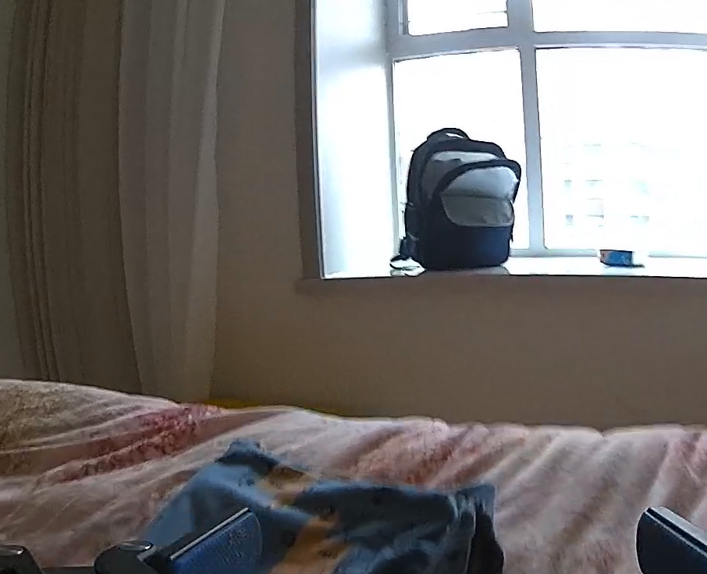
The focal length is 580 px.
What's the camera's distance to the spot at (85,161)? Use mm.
It's 1983 mm away.

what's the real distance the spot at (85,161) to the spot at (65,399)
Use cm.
It's about 164.8 cm.

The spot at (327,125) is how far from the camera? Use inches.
I'd say 72.0 in.

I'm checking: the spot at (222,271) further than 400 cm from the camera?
no

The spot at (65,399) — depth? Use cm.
Close to 60.5 cm.

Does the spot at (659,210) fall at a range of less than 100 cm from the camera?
no

